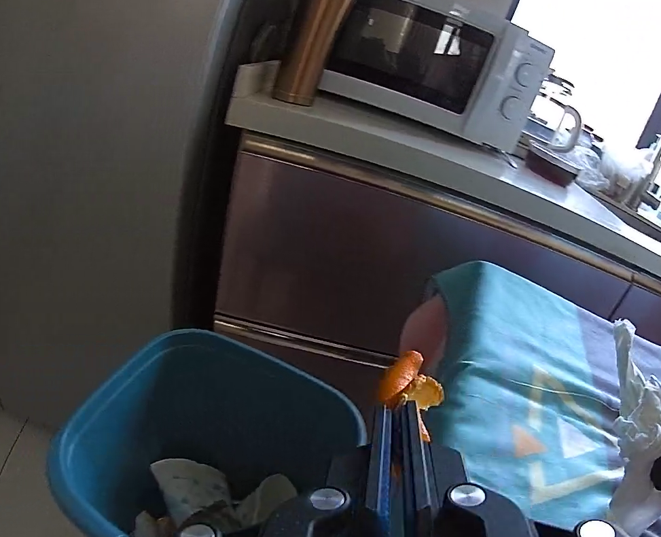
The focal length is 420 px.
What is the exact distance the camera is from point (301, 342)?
2.366ft

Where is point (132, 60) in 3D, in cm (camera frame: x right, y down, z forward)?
(-24.4, -24.9, 41.6)

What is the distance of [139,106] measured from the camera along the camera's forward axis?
0.445 metres

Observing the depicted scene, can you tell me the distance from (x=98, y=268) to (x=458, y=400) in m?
0.531

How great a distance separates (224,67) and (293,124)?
0.125 metres

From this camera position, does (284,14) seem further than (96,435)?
Yes

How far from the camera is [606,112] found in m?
1.094

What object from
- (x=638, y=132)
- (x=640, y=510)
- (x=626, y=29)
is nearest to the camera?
(x=640, y=510)

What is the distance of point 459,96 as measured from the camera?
67.4 cm

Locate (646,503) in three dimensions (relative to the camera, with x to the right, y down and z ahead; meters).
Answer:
(0.145, 0.109, 0.130)

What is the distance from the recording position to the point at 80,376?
0.669 meters

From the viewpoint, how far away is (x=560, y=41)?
39.67 inches

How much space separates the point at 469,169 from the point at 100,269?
0.557 metres

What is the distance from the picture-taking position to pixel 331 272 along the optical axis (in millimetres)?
655

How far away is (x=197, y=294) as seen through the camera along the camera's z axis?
0.701 m

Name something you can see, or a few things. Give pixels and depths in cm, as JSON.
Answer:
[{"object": "microwave", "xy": [424, 58], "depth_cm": 65.6}, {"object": "orange peel", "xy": [408, 383], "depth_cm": 12.7}, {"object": "blue trash bin", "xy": [132, 412], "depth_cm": 29.5}, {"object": "grey fridge", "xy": [50, 139], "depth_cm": 45.9}, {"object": "tissue", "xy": [645, 425], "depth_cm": 13.8}, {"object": "copper tumbler", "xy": [315, 44], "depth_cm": 54.1}]

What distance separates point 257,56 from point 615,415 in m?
0.647

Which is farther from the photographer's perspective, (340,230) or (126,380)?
(340,230)
